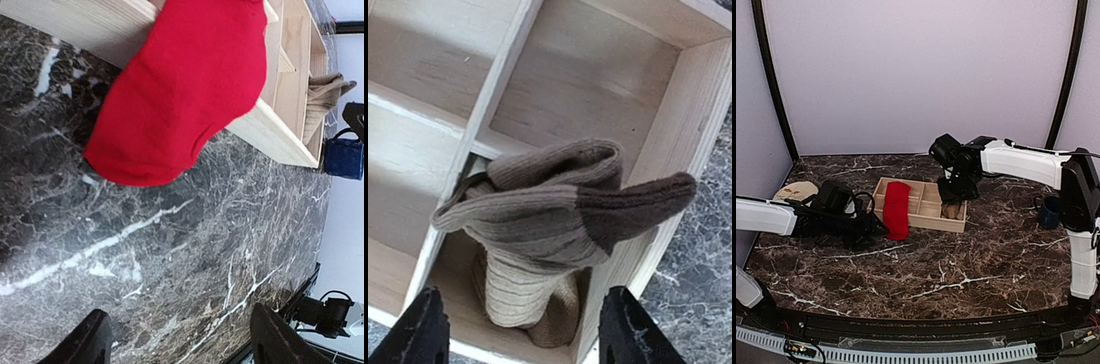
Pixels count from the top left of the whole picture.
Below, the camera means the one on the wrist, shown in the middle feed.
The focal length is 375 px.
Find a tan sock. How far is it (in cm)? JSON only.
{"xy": [543, 219], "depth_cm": 9.8}
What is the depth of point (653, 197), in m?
0.085
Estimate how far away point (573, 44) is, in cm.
16.5
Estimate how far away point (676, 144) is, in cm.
13.7
